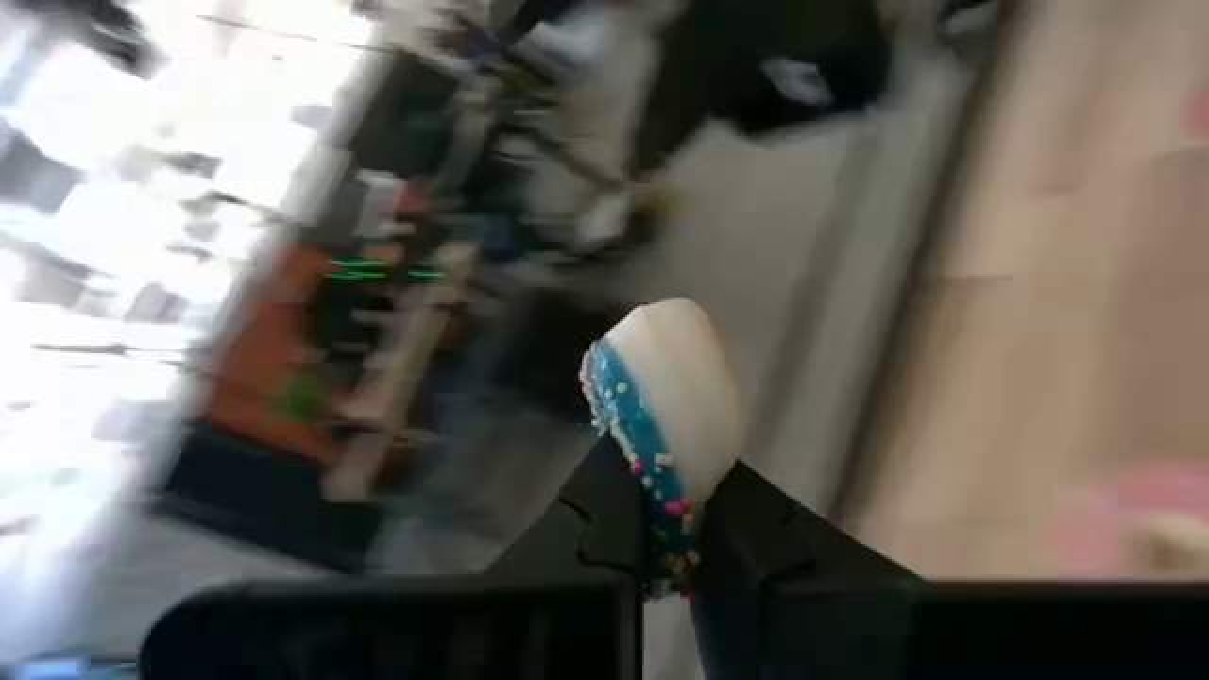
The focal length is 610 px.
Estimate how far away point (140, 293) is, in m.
2.96
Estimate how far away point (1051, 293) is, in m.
0.37
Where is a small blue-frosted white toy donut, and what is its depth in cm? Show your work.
Pixel: (656, 378)
Endpoints: (627, 460), (739, 424)
Span in pixels = √((739 - 627)² + (460 - 424)²) = 118 px
Real span ≈ 1.6 cm
Distance from the camera = focal length × real span / span in pixels = 610 × 1.6 / 118 = 8.3 cm
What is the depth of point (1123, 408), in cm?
31.2
